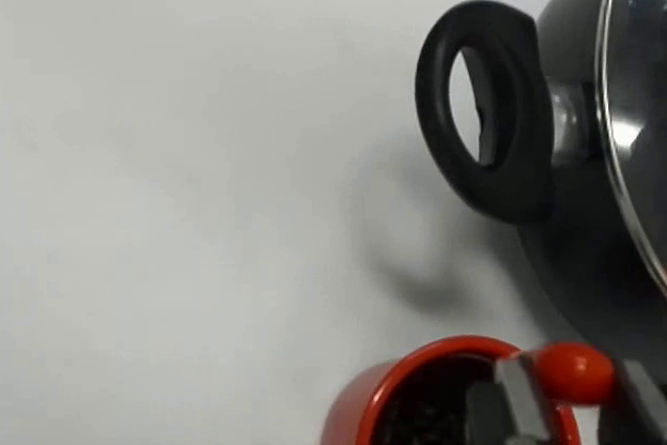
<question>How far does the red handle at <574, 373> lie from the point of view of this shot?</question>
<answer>Estimated at 16.2 cm.</answer>
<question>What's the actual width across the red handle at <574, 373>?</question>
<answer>Somewhere near 1.6 cm.</answer>
